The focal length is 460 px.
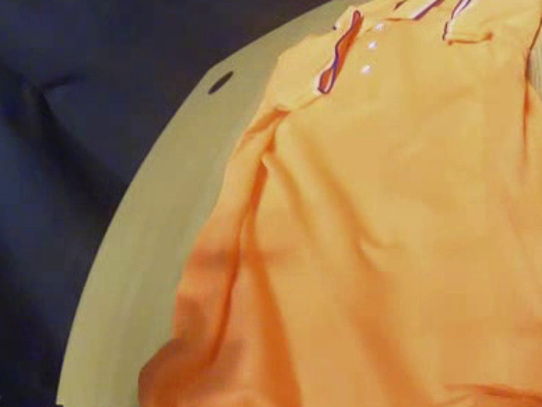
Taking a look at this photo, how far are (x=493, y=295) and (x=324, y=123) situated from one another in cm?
21.4

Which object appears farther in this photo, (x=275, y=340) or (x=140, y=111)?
(x=140, y=111)

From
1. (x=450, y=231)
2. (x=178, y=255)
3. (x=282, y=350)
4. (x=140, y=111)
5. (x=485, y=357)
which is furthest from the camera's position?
(x=140, y=111)

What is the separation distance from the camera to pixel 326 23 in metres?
0.585

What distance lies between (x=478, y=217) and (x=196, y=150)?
0.415m

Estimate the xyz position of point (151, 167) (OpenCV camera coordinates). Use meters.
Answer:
(-0.187, -0.067, 0.669)

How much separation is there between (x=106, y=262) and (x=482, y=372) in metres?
0.524

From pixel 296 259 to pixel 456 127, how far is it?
0.394ft

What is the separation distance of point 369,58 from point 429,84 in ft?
0.350

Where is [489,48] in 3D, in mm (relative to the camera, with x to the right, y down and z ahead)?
(135, -129, 272)

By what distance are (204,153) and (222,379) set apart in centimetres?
33.5

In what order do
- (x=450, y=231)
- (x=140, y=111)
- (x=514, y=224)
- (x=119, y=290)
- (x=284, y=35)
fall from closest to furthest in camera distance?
(x=514, y=224) < (x=450, y=231) < (x=119, y=290) < (x=284, y=35) < (x=140, y=111)

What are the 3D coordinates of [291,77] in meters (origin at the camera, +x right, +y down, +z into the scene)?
(0.009, -0.143, 0.449)

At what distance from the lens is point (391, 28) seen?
0.403 m

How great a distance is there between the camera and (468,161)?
21.0 cm

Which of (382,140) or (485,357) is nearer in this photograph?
(485,357)

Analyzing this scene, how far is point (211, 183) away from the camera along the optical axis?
0.431m

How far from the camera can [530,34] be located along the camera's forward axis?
257 mm

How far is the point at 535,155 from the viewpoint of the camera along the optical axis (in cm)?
18.3

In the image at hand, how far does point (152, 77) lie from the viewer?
0.861 meters

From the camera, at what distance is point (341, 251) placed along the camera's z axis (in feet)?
0.744

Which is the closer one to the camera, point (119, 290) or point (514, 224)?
point (514, 224)

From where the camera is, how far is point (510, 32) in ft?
0.881
